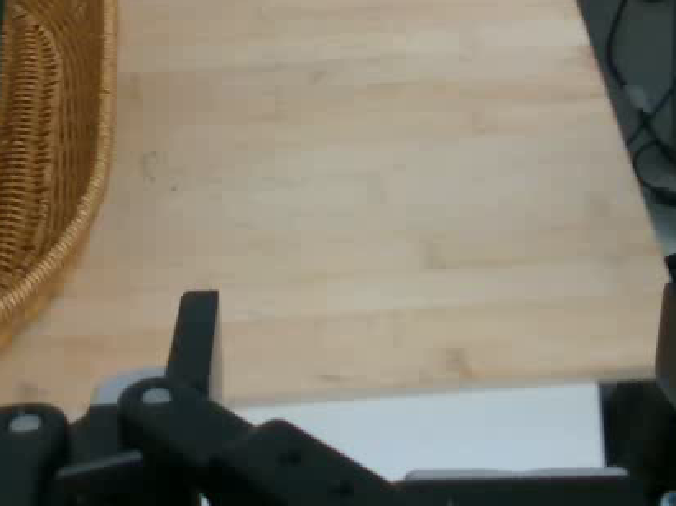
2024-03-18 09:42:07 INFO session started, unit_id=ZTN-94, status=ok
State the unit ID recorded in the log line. The unit ID in the log line is ZTN-94.
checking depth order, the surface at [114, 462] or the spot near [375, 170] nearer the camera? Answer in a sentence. Weighing the surface at [114, 462] against the spot near [375, 170] for camera distance, the nearer is the surface at [114, 462].
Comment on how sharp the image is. The image is somewhat soft and blurry.
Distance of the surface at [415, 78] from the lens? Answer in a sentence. The range from the camera to the surface at [415, 78] is 66.9 centimeters.
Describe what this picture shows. A mostly bare, light wooden tabletop is seen from above, with part of a woven basket at the left, black gripper parts along the bottom and some dark cables at the upper right.
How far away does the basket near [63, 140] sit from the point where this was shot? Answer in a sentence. The distance between the lens and the basket near [63, 140] is 61.7 centimeters.
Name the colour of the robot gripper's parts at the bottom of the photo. Mostly black
